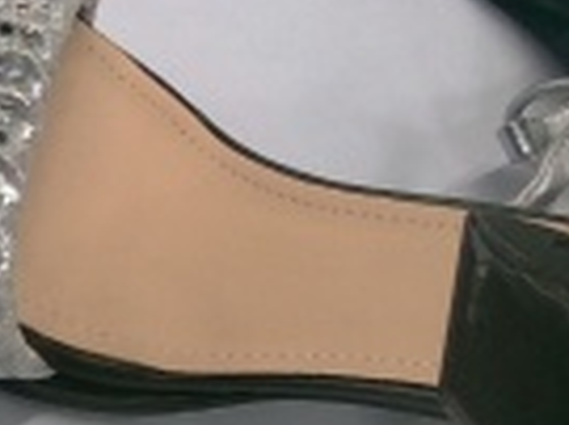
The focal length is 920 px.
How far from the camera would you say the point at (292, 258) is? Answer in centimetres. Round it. I'd estimate 18 centimetres.
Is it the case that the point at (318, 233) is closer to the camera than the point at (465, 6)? Yes
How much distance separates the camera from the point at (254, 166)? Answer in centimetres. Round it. I'd estimate 19 centimetres.
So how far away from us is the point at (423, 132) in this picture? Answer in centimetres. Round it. The point at (423, 132) sits about 27 centimetres away.
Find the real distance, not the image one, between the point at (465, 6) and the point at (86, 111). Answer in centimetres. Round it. Best guess: 17 centimetres.
